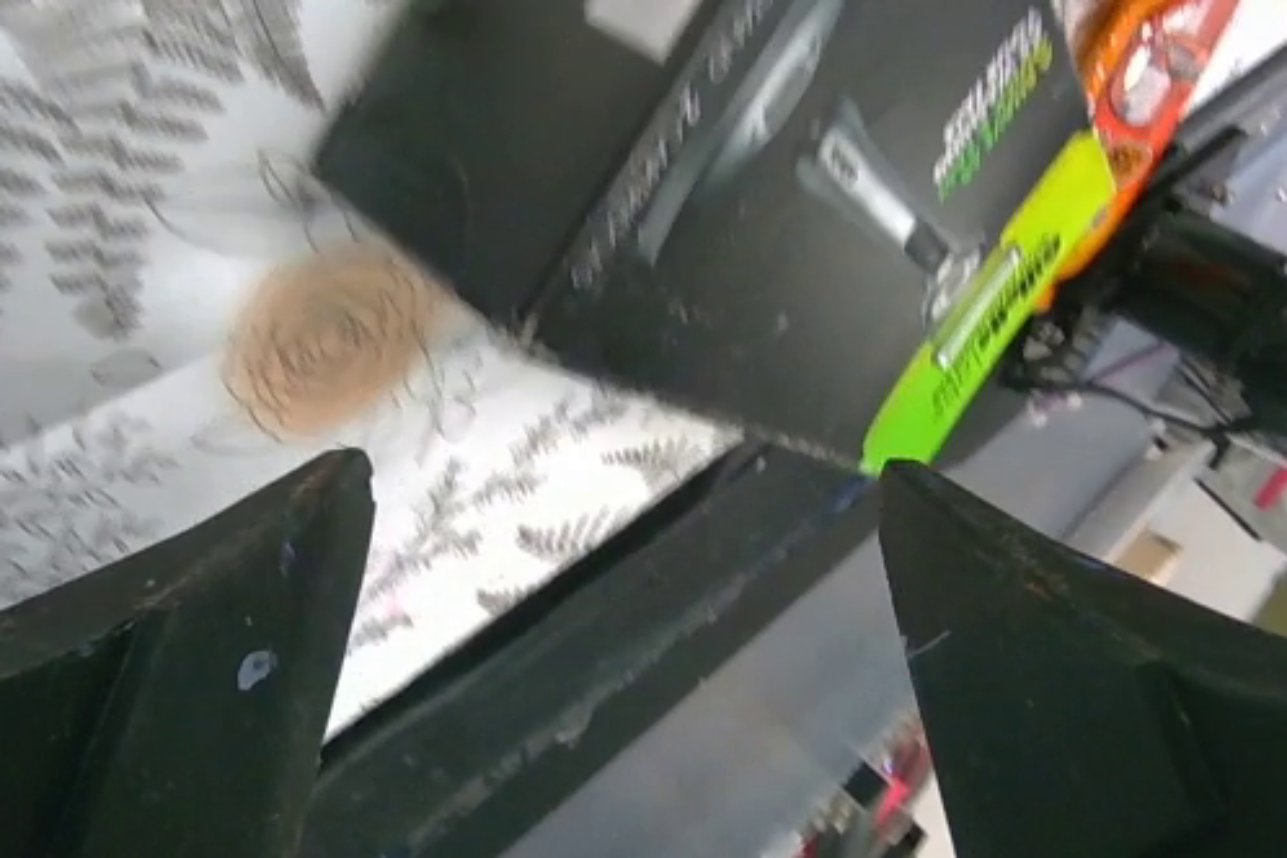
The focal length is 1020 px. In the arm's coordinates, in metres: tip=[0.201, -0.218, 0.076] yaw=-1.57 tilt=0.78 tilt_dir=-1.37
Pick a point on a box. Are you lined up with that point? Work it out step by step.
Box: pixel (722, 102)
Spot straight below the gripper: (386, 291)
Gap right in the picture ≈ 0.023 m
Gap up in the picture ≈ 0.050 m
Picture right, in the arm's axes = (cos(yaw), sin(yaw)) = (cos(-1.57), sin(-1.57)) = (0.001, -1.000)
Picture up, in the arm's axes = (-sin(yaw), cos(yaw)) = (1.000, 0.001)
Move = gap right × picture right + gap up × picture up = 0.023 × (0.001, -1.000) + 0.050 × (1.000, 0.001) = (0.050, -0.023) m
Goal = tip + move = (0.201, -0.218) + (0.050, -0.023) = (0.251, -0.241) m
Length of the move = √(0.050² + (-0.023)²) = 0.055 m
Lined up (within 0.02 m)? 0.055 ≥ 0.02, so no
